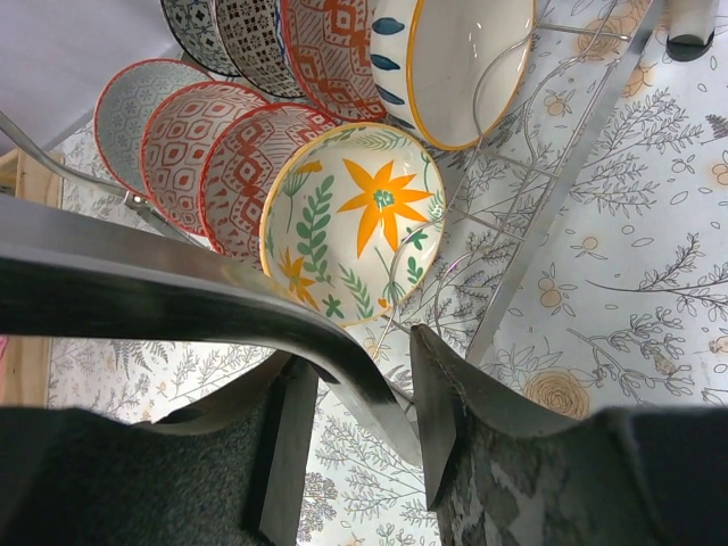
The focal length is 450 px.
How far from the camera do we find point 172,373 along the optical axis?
475 mm

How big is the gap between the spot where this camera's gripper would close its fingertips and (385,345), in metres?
0.203

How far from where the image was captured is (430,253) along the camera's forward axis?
0.293 m

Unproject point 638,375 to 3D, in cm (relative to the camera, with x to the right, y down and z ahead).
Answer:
(16.0, 5.8, 26.0)

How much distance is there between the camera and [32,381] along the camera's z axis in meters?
0.586

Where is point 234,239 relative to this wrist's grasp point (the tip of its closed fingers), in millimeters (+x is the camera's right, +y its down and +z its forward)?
(-81, -42, 124)

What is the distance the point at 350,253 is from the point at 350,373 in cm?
18.1

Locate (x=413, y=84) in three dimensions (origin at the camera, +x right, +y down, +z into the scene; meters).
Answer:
(0.023, -0.098, 0.225)

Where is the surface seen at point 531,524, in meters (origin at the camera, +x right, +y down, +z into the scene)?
(0.019, 0.028, 0.051)

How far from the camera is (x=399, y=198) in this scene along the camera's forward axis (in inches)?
11.20

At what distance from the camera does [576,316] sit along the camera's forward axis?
0.282 metres

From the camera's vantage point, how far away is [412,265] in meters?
0.294

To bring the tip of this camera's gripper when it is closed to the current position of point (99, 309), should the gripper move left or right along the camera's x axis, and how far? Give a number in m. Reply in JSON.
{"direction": "left", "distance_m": 0.033}

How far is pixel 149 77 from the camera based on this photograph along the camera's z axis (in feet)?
1.122

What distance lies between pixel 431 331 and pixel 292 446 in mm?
57

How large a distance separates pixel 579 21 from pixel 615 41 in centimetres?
3.1

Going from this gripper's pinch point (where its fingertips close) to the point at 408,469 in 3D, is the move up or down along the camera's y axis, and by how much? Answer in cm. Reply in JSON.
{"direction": "down", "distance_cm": 12.1}

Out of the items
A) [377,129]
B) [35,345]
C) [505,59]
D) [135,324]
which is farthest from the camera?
[35,345]

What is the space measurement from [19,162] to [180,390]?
43.2 centimetres

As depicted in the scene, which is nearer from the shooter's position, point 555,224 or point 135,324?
point 135,324

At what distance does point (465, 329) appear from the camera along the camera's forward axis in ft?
1.042

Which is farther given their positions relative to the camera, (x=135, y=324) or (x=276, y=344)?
(x=276, y=344)

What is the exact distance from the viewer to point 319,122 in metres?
0.278

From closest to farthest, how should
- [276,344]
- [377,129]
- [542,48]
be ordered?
[276,344]
[377,129]
[542,48]

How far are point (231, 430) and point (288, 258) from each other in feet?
0.646

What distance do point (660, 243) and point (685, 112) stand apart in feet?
0.269

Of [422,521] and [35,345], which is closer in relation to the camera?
[422,521]
